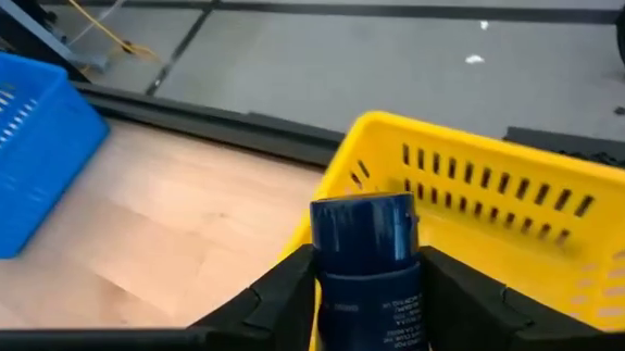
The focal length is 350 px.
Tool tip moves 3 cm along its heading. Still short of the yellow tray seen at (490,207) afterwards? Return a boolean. true
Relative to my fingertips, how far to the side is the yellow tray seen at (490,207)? 6.0 cm to the right
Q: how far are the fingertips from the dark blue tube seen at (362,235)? 2.5 cm
